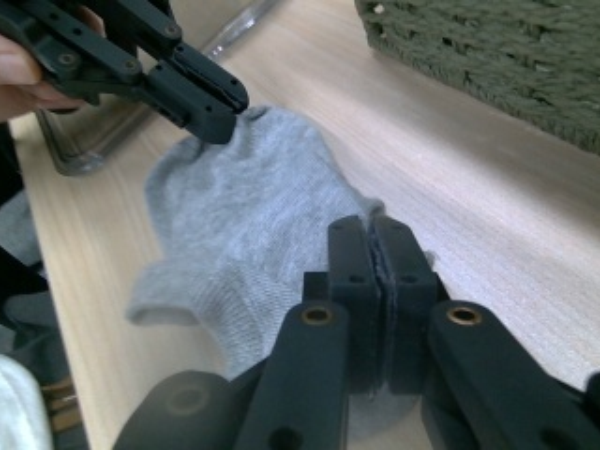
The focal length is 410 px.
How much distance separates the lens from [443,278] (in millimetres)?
129

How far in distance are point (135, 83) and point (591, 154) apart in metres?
0.177

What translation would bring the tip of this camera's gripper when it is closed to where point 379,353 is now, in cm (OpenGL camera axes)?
(-0.1, -2.0, 3.0)

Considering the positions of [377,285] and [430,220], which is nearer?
[377,285]

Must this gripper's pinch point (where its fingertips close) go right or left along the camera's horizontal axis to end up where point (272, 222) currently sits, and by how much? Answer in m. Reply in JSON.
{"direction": "left", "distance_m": 0.027}

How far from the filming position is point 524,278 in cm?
11.8

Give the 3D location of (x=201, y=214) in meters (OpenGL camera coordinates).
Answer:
(-0.042, 0.004, -0.180)

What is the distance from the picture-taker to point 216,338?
5.34 inches

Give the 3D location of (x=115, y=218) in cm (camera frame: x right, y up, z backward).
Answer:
(-9.7, 0.4, -22.3)

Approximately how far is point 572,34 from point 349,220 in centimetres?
7.8

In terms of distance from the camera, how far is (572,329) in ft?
0.349

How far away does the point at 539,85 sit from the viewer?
0.123 metres

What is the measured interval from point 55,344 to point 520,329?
0.313 meters

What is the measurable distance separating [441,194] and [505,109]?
4.0 cm

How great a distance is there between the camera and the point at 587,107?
114mm

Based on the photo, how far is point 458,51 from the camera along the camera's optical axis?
0.144 metres

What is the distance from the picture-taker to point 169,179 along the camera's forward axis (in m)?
0.200

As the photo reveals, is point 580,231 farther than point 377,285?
Yes

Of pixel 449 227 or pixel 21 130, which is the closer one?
pixel 449 227

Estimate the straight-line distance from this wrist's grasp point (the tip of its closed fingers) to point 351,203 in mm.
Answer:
38

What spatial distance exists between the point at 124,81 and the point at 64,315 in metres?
0.115

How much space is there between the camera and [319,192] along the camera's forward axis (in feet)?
0.515

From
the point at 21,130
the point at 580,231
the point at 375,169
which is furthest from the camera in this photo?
the point at 21,130

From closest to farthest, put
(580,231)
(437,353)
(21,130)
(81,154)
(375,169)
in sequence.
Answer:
1. (437,353)
2. (580,231)
3. (375,169)
4. (81,154)
5. (21,130)

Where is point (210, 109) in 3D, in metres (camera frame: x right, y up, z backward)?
(-0.038, 0.050, -0.180)

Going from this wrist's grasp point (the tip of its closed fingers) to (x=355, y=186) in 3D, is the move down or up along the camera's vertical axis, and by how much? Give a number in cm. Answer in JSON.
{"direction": "up", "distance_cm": 2.2}

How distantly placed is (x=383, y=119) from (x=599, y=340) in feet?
0.369
